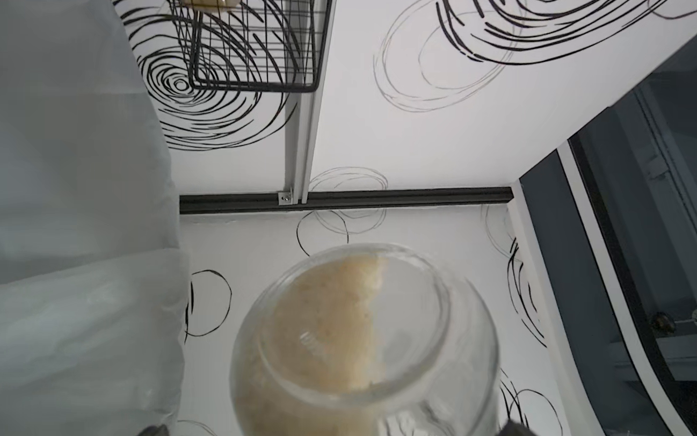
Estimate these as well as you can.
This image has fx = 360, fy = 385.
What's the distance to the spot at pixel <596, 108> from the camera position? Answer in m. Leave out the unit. 0.66
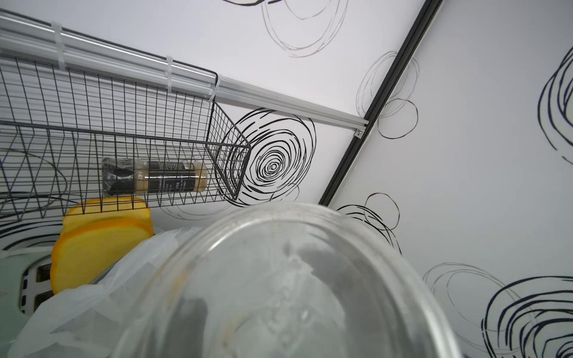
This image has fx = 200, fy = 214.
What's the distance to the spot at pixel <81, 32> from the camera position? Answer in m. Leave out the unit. 0.23
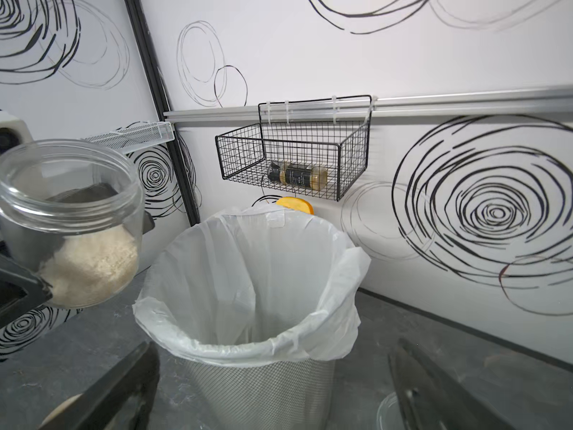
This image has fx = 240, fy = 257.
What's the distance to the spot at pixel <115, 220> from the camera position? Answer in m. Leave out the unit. 0.16
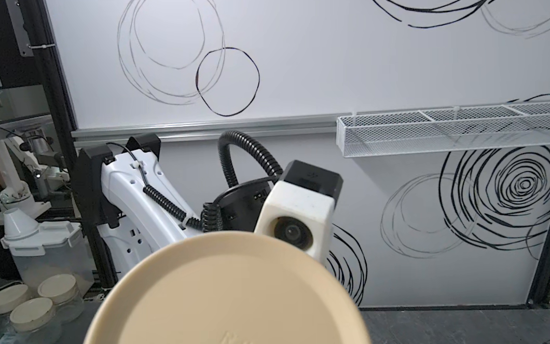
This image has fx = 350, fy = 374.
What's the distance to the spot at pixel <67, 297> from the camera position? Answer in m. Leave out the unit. 0.73
